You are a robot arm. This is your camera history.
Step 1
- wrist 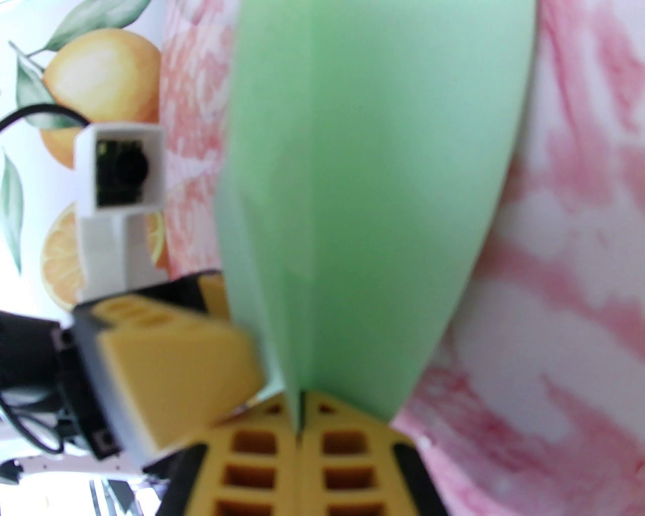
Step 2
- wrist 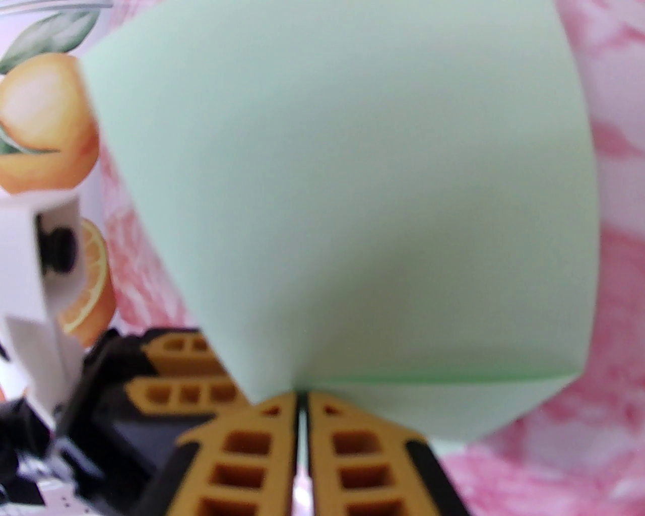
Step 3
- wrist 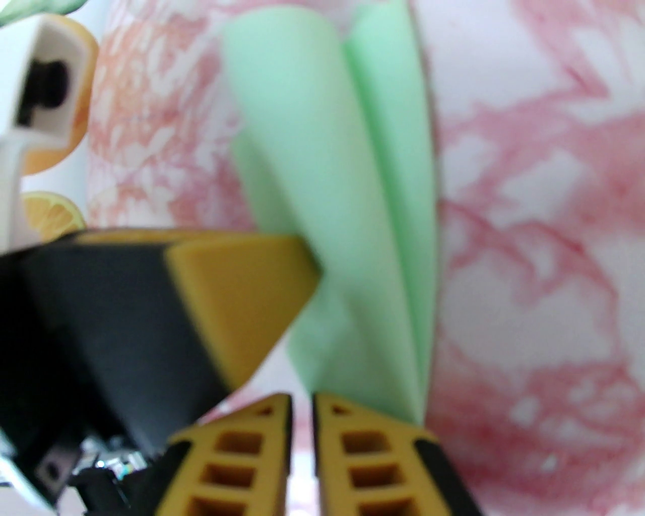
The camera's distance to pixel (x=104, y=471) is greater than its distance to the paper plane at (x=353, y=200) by 206 millimeters.
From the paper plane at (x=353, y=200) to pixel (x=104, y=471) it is 446 millimeters.
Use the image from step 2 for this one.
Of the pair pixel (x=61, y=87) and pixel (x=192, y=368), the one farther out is pixel (x=61, y=87).
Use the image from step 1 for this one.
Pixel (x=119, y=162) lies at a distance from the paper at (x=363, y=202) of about 105 millimeters.
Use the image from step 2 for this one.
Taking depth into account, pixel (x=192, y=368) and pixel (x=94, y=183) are 538 millimeters apart.
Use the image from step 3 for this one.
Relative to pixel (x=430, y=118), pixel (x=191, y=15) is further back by 72 millimeters.
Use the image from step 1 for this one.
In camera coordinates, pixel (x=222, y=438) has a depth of 63 millimeters.
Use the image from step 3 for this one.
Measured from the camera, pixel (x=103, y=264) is 60 millimeters away.
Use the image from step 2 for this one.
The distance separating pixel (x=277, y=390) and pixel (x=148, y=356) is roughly 66 millimeters.
